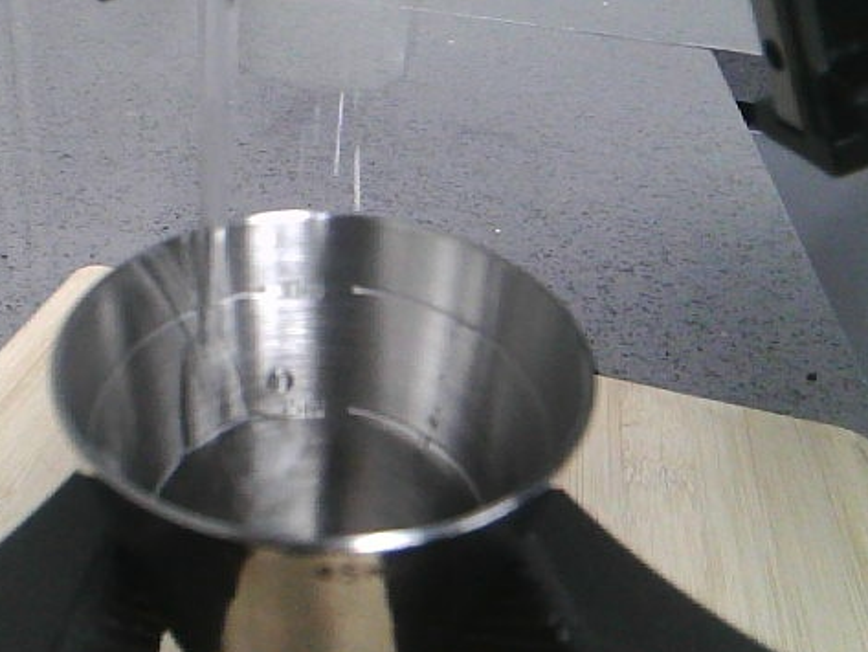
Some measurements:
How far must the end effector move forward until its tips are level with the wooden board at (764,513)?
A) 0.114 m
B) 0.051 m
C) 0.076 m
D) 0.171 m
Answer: A)
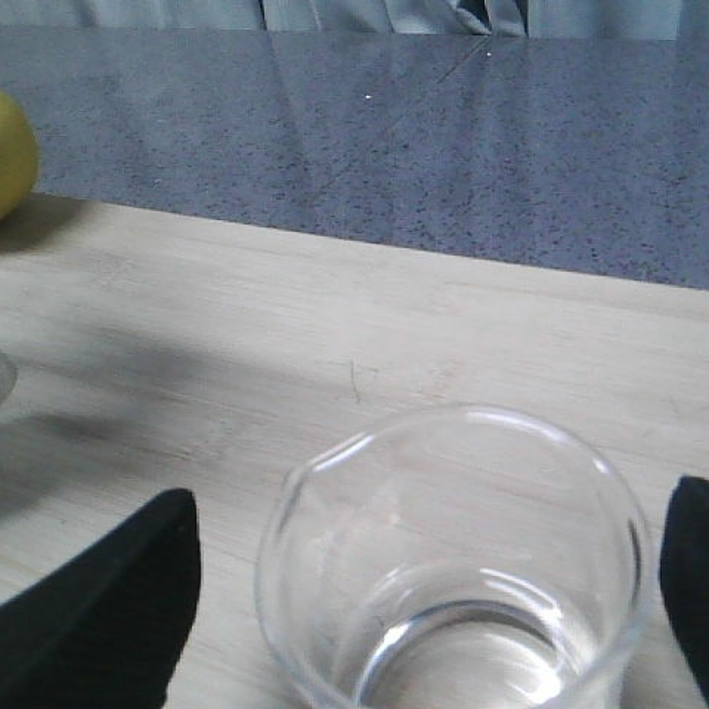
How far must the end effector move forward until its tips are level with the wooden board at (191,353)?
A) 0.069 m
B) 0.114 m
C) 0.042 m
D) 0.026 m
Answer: B)
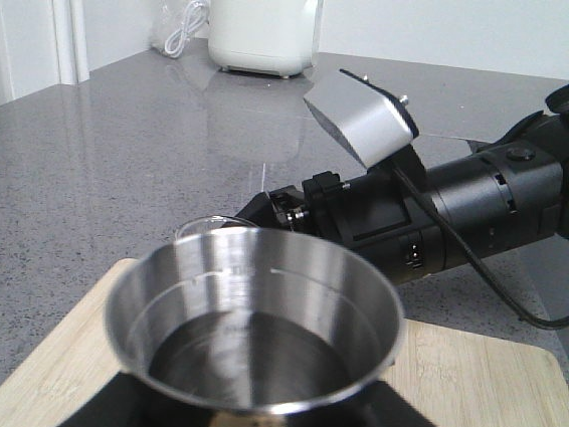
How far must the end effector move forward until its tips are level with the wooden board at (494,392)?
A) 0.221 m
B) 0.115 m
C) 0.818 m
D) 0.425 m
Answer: B)
